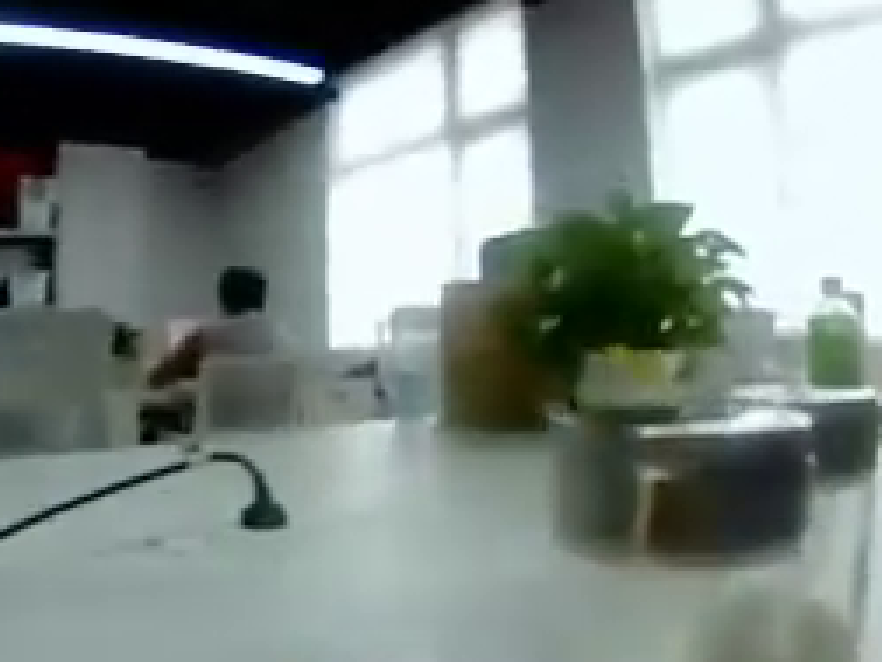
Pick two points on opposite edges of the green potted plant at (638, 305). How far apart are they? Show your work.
True size ≈ 33.0 cm
Edge pixels: (514, 290), (726, 316)
Size in the image = √((726 - 514)² + (316 - 290)²) = 214 px
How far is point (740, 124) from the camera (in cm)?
247.9
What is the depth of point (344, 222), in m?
4.538
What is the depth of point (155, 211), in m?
5.210
